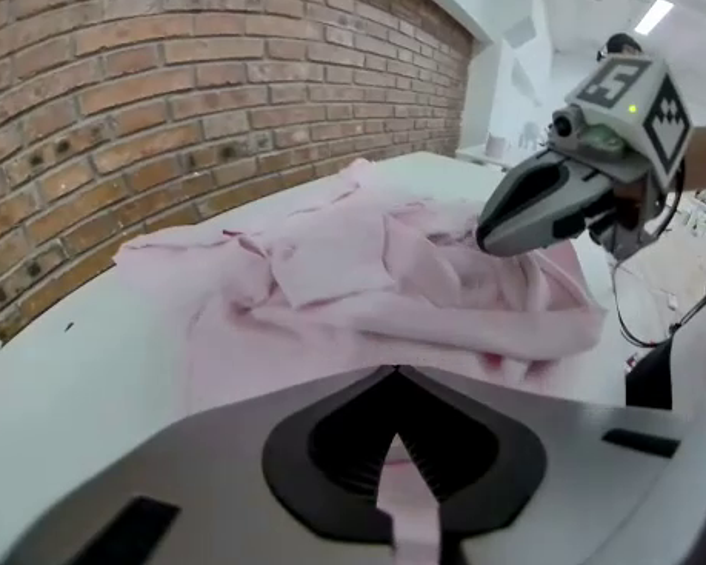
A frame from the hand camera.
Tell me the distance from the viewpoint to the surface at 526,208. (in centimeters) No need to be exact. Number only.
12
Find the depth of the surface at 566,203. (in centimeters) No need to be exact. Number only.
9
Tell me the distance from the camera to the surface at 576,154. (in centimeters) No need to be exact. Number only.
10
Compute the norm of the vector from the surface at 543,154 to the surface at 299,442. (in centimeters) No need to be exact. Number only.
23
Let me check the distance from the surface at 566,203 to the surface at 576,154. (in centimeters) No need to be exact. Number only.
5
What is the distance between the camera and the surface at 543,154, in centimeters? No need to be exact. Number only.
13
